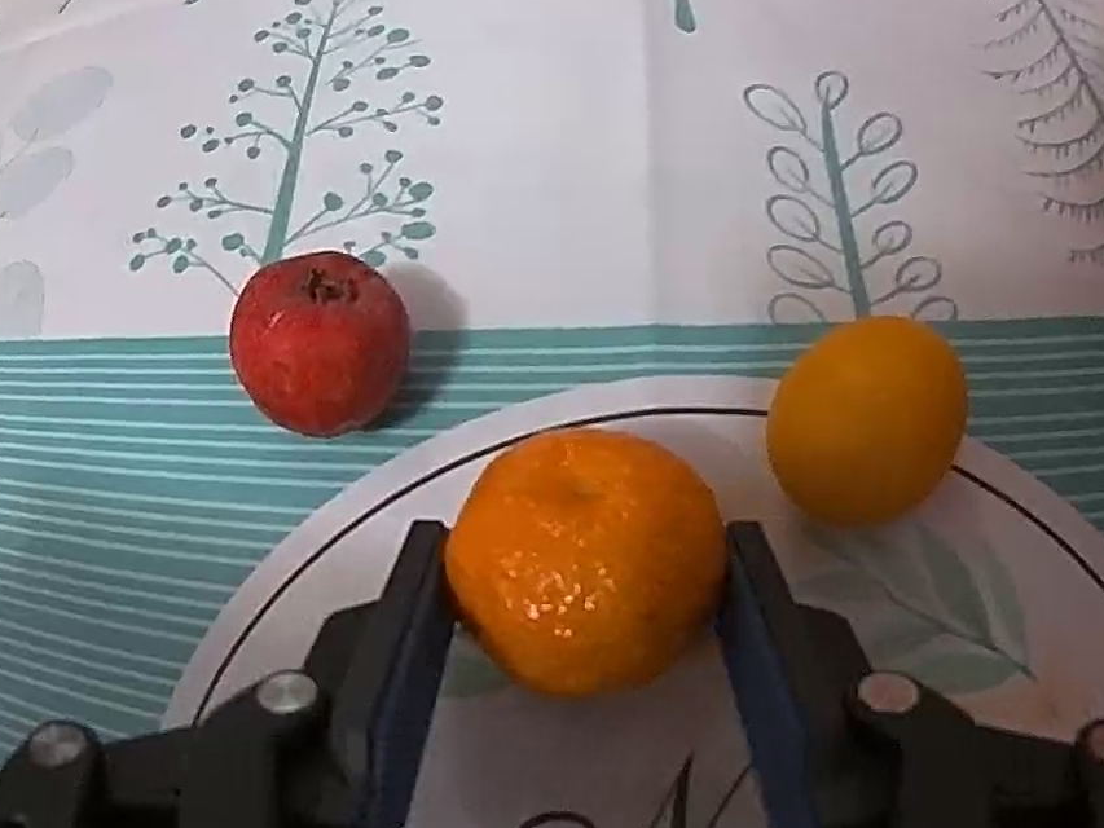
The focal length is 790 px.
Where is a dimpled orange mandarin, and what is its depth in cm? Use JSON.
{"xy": [584, 551], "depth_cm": 10.0}
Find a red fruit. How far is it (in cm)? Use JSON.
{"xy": [319, 335], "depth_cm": 12.6}
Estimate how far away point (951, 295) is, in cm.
14.9
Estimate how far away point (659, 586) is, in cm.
10.0
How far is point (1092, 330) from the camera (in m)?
0.141
